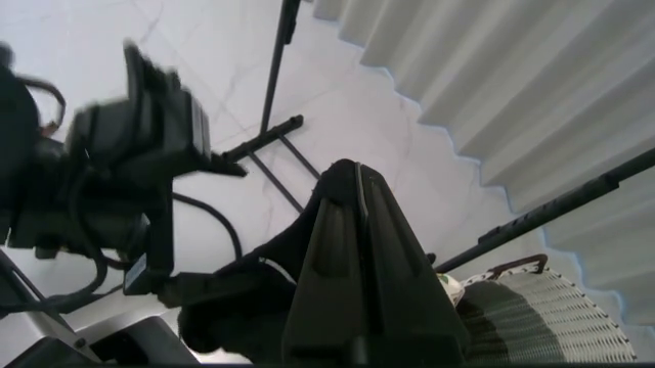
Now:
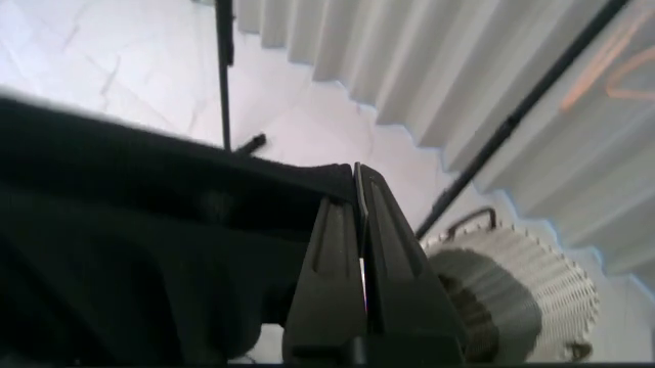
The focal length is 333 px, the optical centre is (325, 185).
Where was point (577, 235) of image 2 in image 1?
[606, 278]
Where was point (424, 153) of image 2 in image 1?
[461, 163]
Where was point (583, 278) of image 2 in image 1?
[624, 343]
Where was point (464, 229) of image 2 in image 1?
[510, 270]
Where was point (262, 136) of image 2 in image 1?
[300, 118]
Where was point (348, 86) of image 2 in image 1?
[396, 77]
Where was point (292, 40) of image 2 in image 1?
[347, 17]
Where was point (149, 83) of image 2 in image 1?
[192, 39]
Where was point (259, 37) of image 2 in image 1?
[312, 5]
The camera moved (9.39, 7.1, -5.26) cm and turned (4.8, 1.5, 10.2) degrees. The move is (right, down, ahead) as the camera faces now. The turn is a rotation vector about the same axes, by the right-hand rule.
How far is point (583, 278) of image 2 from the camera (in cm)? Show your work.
Match in image 1: (624, 343)
Lens distortion: small
Without the rotation = (624, 343) rotated by (-4.8, -1.5, -10.2) degrees = (645, 318)
Shift in x = 645 − 583 = 62 px
Pixels from centre = 645 − 325 = 320 px
Depth = (focal length × move right − pixels from centre × move ahead) / shift = (333 × 9.39 − 320 × (-5.26)) / 62 = (3126.87 − (-1683.2)) / 62 = 4810.07 / 62 = 77.6 cm
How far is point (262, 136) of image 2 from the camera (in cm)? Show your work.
Match in image 1: (300, 118)
Lens distortion: small
Without the rotation = (300, 118) rotated by (-4.8, -1.5, -10.2) degrees = (283, 152)
Shift in x = 283 − 262 = 21 px
Pixels from centre = 283 − 325 = -42 px
Depth = (focal length × move right − pixels from centre × move ahead) / shift = (333 × 9.39 − (-42) × (-5.26)) / 21 = (3126.87 − 220.92) / 21 = 2905.95 / 21 = 138.4 cm
